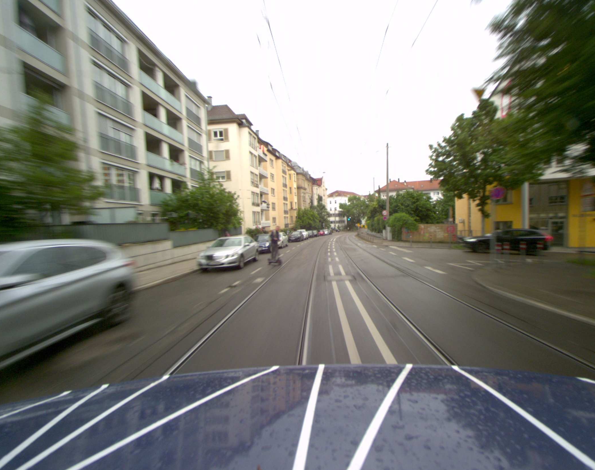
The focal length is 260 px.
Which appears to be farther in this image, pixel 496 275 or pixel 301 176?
pixel 301 176

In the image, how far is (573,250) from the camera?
66.9 ft

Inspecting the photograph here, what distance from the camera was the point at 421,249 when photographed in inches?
770

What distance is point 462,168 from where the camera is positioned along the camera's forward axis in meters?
19.2

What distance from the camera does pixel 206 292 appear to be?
808cm

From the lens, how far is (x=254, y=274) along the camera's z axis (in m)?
10.6

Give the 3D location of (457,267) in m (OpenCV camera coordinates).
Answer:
(7.38, 1.47, 11.20)

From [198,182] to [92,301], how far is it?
66.0 feet

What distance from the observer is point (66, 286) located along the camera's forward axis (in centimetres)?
410

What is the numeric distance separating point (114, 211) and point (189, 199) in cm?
555

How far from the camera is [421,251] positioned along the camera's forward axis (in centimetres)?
1774

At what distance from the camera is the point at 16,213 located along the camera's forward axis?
9026 millimetres

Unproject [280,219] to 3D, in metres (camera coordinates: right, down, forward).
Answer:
(-3.17, -3.21, 54.26)

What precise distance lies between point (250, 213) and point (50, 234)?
27.7 m

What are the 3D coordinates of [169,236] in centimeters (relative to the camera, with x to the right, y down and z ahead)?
(-662, 10, 1436)

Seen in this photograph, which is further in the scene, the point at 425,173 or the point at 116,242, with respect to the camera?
the point at 425,173

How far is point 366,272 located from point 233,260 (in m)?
5.56

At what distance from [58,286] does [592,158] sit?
16.7 m

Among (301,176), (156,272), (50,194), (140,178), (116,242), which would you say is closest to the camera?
(50,194)

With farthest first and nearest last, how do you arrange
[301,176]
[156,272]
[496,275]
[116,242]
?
[301,176] → [156,272] → [116,242] → [496,275]

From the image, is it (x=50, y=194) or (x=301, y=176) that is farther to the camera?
(x=301, y=176)

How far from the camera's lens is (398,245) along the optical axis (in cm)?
2197

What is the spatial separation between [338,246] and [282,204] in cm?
3215
